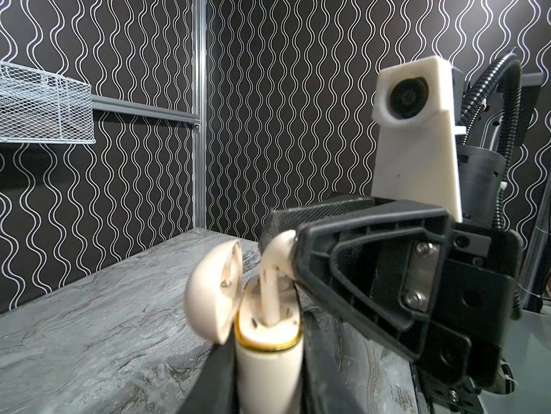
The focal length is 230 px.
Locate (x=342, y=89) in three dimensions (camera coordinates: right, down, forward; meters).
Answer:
(0.193, -0.319, 0.658)

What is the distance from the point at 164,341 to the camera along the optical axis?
1.349 feet

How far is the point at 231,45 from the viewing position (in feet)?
2.54

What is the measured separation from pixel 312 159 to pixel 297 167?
5.6 cm

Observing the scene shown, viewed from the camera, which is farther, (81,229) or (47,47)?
(81,229)

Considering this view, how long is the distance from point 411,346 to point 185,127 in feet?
2.94

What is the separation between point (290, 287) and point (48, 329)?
0.55 m

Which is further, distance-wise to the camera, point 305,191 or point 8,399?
point 305,191

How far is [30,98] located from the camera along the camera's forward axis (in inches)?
14.98

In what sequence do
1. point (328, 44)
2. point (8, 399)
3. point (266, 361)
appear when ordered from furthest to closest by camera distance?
point (328, 44), point (8, 399), point (266, 361)

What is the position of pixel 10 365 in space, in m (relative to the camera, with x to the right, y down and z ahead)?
(-0.392, 0.219, 0.352)

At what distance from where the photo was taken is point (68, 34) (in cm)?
48.8

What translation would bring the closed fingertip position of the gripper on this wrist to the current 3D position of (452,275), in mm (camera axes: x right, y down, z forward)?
(84, -16, 14)

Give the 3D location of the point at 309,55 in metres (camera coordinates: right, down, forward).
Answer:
(0.101, -0.427, 0.675)

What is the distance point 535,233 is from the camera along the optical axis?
559mm

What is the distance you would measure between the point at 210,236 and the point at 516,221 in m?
0.88

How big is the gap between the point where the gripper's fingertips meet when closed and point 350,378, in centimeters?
35.5

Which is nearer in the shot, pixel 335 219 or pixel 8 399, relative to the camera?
pixel 335 219

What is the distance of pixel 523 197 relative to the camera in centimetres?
56.3

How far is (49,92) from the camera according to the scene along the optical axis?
1.327ft

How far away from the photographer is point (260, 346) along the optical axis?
0.07 m

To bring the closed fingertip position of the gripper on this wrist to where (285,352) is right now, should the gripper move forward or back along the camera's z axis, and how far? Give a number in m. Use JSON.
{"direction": "back", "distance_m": 0.029}

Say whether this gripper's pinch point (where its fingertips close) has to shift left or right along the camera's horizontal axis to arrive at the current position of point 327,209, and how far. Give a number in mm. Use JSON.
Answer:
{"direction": "right", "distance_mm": 25}

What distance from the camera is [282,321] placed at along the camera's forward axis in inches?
2.92

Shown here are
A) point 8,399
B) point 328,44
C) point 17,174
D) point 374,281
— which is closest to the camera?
point 374,281

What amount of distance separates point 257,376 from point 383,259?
0.07m

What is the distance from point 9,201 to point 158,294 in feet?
1.11
